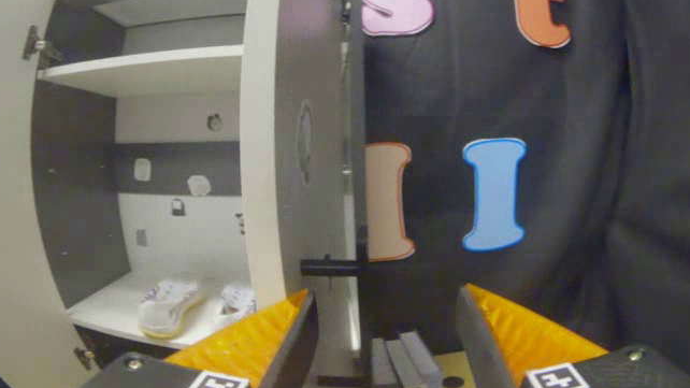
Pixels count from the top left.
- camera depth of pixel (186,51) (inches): 15
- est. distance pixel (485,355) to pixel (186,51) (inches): 18
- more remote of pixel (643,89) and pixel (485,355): pixel (643,89)
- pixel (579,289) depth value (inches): 31
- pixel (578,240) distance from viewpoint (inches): 30
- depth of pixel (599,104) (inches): 26
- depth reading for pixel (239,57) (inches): 15
